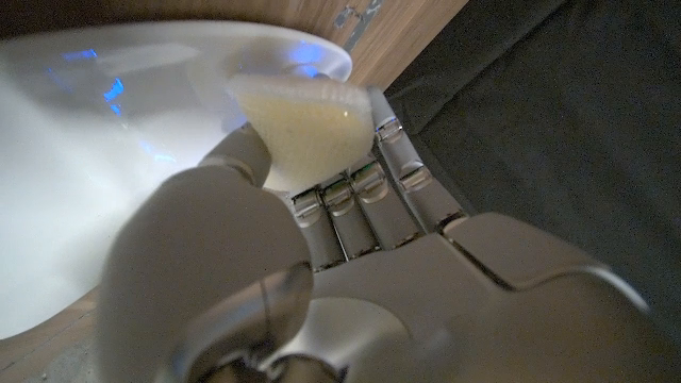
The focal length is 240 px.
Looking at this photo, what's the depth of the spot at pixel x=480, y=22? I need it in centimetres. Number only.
33.0
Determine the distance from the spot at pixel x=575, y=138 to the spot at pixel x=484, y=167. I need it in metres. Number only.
0.119
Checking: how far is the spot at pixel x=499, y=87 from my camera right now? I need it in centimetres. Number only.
35.3
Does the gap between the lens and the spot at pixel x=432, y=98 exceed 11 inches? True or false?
True.
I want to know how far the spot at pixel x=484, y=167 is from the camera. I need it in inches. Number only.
16.7
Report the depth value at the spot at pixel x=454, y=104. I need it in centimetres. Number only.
40.5
